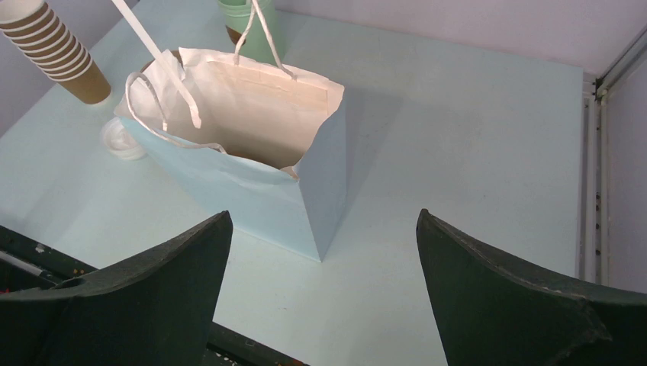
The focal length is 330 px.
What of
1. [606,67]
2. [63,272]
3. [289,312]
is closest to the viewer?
[289,312]

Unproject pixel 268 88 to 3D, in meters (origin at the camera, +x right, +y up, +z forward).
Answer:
(-0.068, 0.113, 0.390)

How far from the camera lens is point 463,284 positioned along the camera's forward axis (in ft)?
0.325

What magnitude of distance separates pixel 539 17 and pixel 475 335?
74.7 cm

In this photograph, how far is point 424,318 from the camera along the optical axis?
0.470 m

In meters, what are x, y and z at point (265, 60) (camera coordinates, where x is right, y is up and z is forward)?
(-0.132, 0.264, 0.707)

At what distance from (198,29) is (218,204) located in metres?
0.575

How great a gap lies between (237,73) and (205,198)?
0.178 m

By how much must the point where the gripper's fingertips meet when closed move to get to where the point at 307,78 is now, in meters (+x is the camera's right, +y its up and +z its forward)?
(-0.019, 0.129, 0.205)

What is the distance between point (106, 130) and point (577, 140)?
88.6 cm

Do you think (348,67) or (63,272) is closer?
(63,272)

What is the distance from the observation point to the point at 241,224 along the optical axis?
51.9 cm

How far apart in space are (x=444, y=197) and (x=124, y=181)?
58.4cm

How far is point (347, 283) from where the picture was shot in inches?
19.69

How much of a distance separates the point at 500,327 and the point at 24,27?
781mm

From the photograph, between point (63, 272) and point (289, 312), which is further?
point (63, 272)

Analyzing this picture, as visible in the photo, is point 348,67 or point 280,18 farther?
point 280,18

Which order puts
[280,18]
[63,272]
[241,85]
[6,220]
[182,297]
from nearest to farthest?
[182,297] < [241,85] < [63,272] < [6,220] < [280,18]

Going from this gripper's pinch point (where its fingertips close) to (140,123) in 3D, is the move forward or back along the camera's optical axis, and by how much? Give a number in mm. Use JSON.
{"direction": "forward", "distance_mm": 177}

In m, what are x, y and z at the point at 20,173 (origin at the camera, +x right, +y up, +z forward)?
(-0.602, 0.019, 0.642)

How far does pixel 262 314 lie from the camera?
1.598ft

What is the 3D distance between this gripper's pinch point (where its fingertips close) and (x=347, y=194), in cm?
42.3

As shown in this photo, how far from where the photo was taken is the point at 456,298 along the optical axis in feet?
0.342

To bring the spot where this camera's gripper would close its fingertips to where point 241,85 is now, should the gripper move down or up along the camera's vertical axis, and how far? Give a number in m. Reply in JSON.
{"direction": "up", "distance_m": 0.137}

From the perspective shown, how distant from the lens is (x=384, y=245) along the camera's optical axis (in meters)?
0.525

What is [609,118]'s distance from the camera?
63.2 cm

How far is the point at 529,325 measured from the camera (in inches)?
2.66
